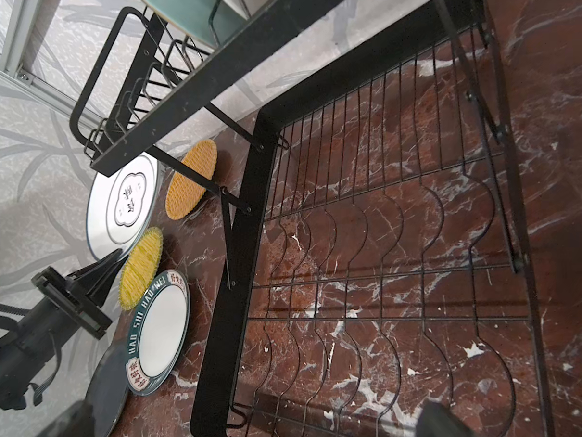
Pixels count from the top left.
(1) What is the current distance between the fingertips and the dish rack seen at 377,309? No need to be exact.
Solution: I estimate 253 millimetres.
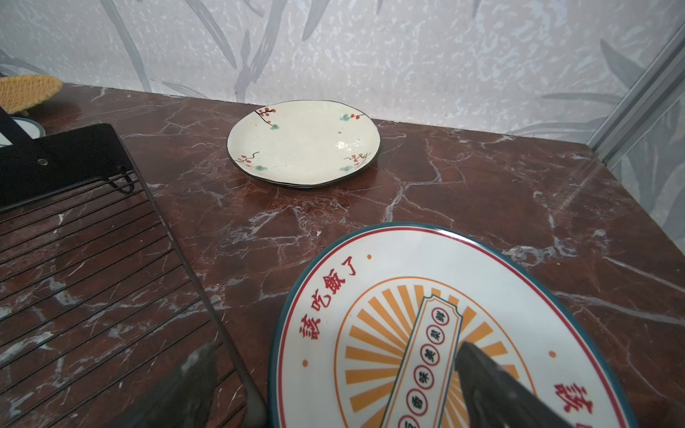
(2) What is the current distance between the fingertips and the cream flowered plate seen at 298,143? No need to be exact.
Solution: I estimate 277 millimetres.
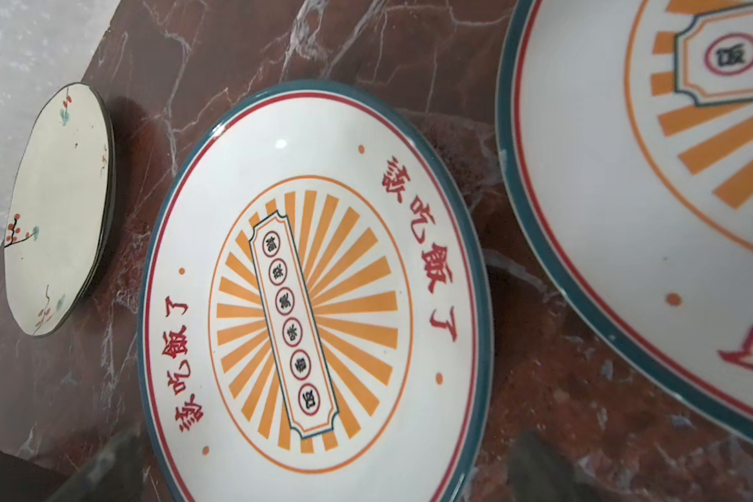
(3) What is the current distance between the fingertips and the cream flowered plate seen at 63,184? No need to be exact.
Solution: I estimate 379 millimetres.
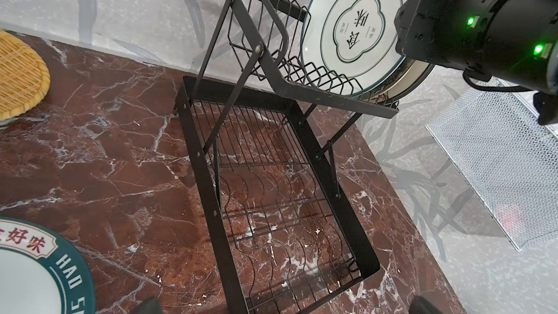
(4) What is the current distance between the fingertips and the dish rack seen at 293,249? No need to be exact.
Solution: I estimate 373 millimetres.
